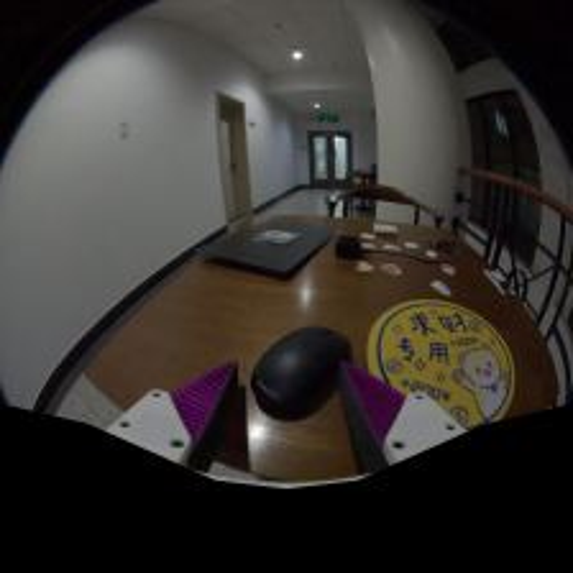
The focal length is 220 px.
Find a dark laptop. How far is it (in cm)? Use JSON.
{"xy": [277, 246], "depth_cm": 46.3}
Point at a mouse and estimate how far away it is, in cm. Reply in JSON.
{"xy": [298, 374], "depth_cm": 16.6}
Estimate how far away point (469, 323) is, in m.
0.231
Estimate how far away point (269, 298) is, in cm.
32.1
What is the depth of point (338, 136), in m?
5.609
